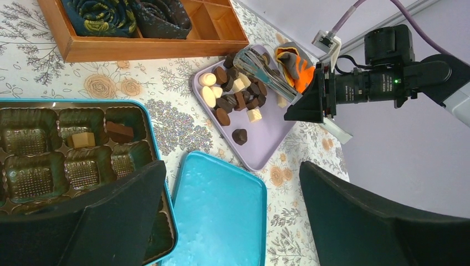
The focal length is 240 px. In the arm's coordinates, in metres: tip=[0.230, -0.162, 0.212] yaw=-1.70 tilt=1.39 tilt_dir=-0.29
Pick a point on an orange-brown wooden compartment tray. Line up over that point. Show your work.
Orange-brown wooden compartment tray: at (216, 39)
Where the gripper would land: (123, 206)
Error right in the image ~ 0.094 m
Error up in the image ~ 0.320 m
Image right, in the arm's axes = (cos(yaw), sin(yaw)) = (cos(-1.70), sin(-1.70)) = (-0.129, -0.992)
Image up, in the arm's axes = (-sin(yaw), cos(yaw)) = (0.992, -0.129)
Move = error right * image right + error up * image up = 0.094 * (-0.129, -0.992) + 0.320 * (0.992, -0.129) = (0.305, -0.135) m
Goal = tip + move = (0.230, -0.162) + (0.305, -0.135) = (0.535, -0.297) m
Distance to move = sqrt(0.305**2 + (-0.135)**2) = 0.334 m
Lined up before the move (within 0.02 m)? 0.334 >= 0.02, so no
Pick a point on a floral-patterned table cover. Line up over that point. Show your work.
Floral-patterned table cover: at (151, 81)
Where the gripper would land: (123, 206)
Error right in the image ~ 0.001 m
Error up in the image ~ 0.192 m
Image right, in the arm's axes = (cos(yaw), sin(yaw)) = (cos(-1.70), sin(-1.70)) = (-0.129, -0.992)
Image up, in the arm's axes = (-sin(yaw), cos(yaw)) = (0.992, -0.129)
Move = error right * image right + error up * image up = 0.001 * (-0.129, -0.992) + 0.192 * (0.992, -0.129) = (0.190, -0.026) m
Goal = tip + move = (0.230, -0.162) + (0.190, -0.026) = (0.420, -0.188) m
Distance to move = sqrt(0.190**2 + (-0.026)**2) = 0.192 m
Lined up before the move (within 0.02 m)? 0.192 >= 0.02, so no
